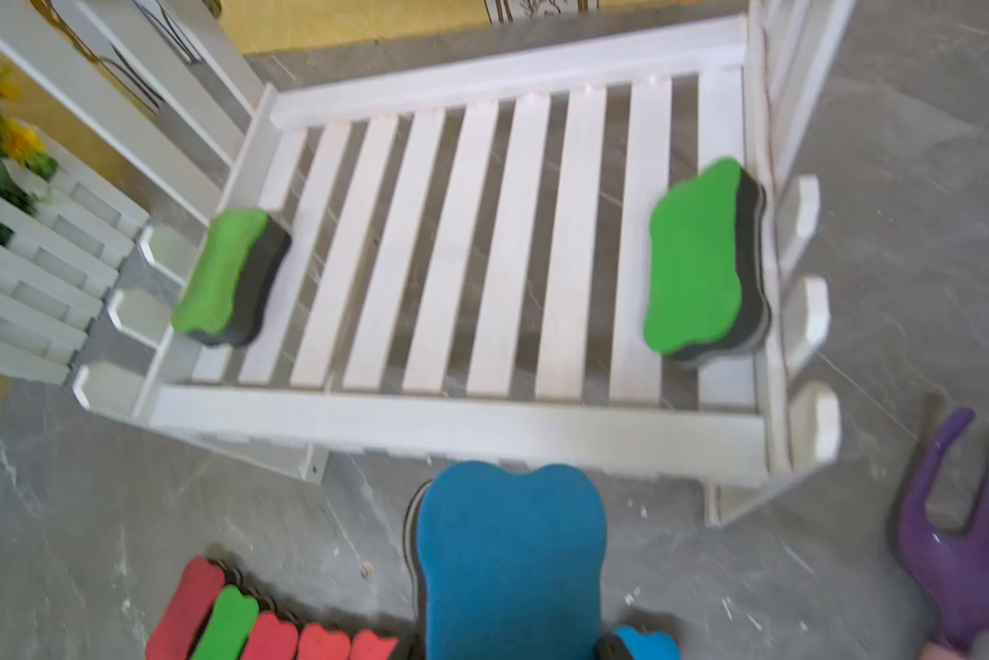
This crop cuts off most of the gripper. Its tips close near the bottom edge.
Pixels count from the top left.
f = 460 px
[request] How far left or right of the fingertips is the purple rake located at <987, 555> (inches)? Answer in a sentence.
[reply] The lateral move that lines the hand up with the purple rake located at <987, 555> is 10.0 inches to the right.
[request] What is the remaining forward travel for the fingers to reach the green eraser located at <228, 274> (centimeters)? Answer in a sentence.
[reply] The green eraser located at <228, 274> lies ahead of the gripper tips, along the gripper axis, by 17.3 centimeters.
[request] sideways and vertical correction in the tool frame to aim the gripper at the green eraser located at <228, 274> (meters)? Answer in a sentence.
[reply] To center the green eraser located at <228, 274> on the tool axis, the gripper moves 0.143 meters to the left and 0.036 meters up.
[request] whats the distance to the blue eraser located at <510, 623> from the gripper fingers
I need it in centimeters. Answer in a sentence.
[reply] The distance from the fingertips to the blue eraser located at <510, 623> is 1.4 centimeters.
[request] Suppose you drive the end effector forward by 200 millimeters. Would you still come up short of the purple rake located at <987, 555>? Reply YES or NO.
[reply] NO
